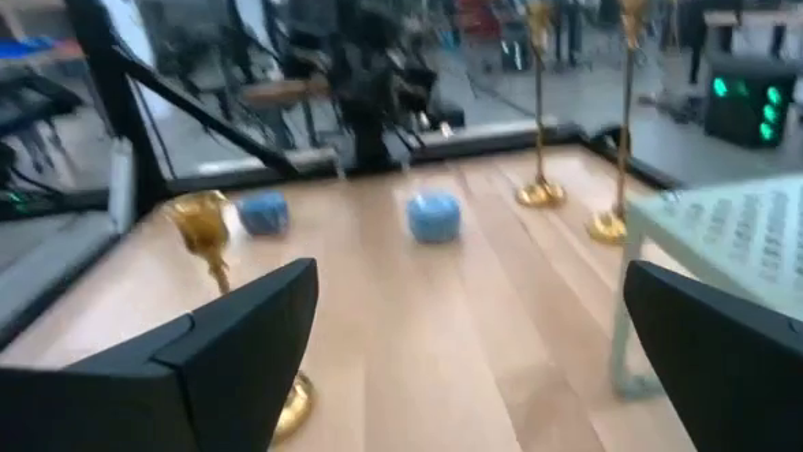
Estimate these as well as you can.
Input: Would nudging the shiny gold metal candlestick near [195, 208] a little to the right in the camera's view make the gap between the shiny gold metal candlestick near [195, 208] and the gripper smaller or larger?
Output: Smaller
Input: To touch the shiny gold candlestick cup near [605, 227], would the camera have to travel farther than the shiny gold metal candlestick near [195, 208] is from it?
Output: Yes
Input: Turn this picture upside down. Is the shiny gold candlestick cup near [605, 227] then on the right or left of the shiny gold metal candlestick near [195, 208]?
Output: Left
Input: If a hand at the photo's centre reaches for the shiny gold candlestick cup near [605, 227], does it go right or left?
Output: Right
